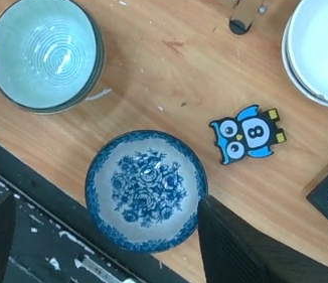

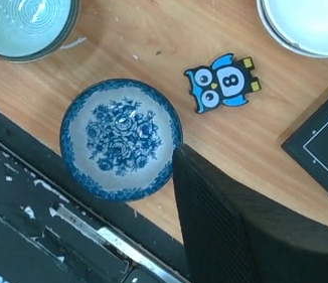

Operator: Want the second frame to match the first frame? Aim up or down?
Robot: Up
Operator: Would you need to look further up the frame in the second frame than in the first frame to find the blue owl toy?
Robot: Yes
